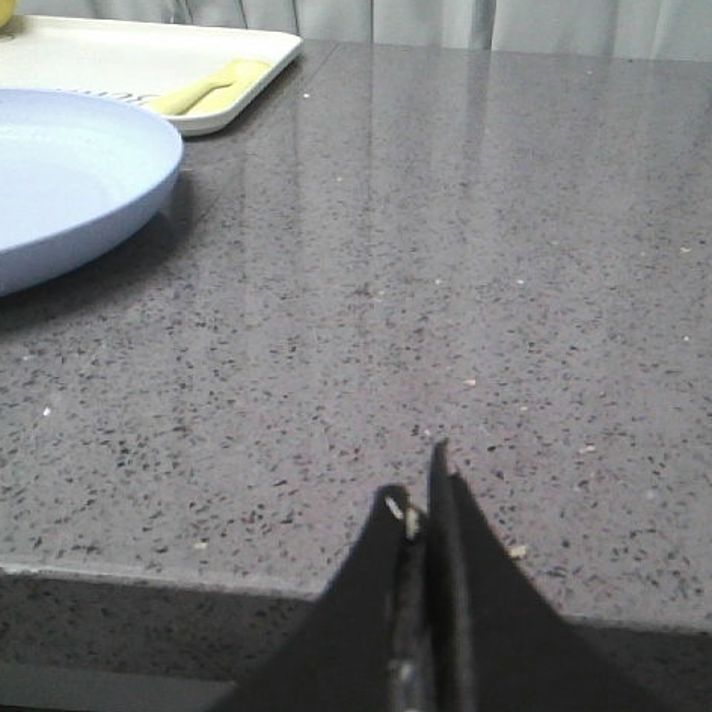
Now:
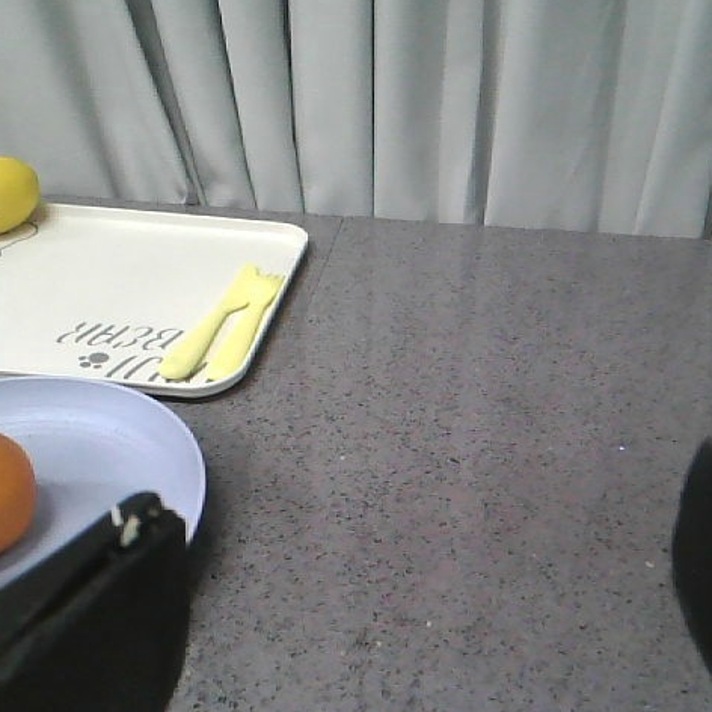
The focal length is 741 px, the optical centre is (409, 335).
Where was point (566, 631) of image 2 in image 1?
[594, 291]
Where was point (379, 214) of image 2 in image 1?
[378, 40]
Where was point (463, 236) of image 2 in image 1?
[469, 55]
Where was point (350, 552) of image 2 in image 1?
[348, 237]
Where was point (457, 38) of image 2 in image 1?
out of view
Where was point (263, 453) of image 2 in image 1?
[250, 174]
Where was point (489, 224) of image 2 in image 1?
[496, 49]
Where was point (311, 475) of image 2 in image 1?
[304, 189]
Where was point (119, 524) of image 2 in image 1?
on the gripper
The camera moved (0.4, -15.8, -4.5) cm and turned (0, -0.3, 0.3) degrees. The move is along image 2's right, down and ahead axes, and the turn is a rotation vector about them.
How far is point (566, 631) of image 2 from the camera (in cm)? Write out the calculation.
Match in image 1: (594, 291)
Lens distortion: small
With the camera's turn undone = (594, 291) rotated by (0, 0.3, -0.3) degrees = (598, 290)
Shift in y = 290 - 631 = -341 px
Pixels from centre = 290 - 335 = -45 px
Depth = (focal length * move down - pixels from centre * move ahead) / shift = (741 * (-15.8) - (-45) * (-4.5)) / (-341) = (-11707.8 - 202.5) / (-341) = -11910.3 / (-341) = 34.9 cm
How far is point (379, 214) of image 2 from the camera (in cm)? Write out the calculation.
Match in image 1: (378, 40)
Lens distortion: small
With the camera's turn undone = (378, 40) rotated by (0, 0.3, -0.3) degrees = (380, 40)
Shift in y = 40 - 214 = -174 px
Pixels from centre = 40 - 335 = -295 px
Depth = (focal length * move down - pixels from centre * move ahead) / shift = (741 * (-15.8) - (-295) * (-4.5)) / (-174) = (-11707.8 - 1327.5) / (-174) = -13035.3 / (-174) = 74.9 cm
